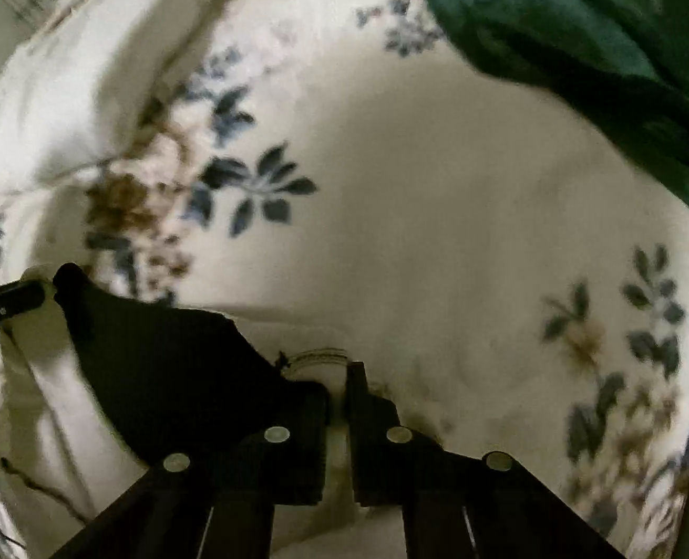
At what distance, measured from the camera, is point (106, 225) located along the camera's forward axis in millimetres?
103

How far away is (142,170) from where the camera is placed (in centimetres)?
10.3

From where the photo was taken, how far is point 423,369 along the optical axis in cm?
8.1

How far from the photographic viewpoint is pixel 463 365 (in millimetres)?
79

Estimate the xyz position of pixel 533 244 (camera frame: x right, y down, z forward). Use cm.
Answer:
(5.5, -1.0, 8.2)

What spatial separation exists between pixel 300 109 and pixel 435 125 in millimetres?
45

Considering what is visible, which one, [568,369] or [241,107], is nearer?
[568,369]

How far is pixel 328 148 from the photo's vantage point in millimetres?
94

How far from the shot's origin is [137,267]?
97 mm

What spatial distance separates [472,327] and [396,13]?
12.4 centimetres

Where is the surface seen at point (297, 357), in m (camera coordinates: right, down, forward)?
(-0.012, 0.021, 0.084)

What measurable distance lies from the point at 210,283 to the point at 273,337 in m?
0.026

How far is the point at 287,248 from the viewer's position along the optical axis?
3.52 inches

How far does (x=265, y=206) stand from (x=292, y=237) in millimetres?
13

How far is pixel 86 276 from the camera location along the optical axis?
101 millimetres

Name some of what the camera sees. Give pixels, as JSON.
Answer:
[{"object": "black panel", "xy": [171, 362]}]

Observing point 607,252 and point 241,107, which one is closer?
point 607,252

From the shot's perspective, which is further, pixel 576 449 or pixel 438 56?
pixel 438 56
